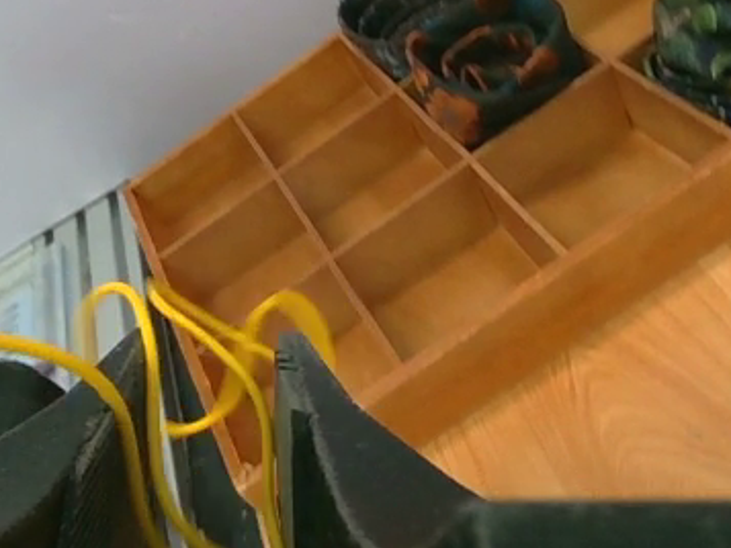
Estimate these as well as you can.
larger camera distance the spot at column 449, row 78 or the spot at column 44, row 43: The spot at column 44, row 43.
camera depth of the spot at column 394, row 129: 20.1in.
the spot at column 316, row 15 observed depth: 23.8in.
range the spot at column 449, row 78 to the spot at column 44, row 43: 10.9in.
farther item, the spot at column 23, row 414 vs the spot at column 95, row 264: The spot at column 95, row 264.
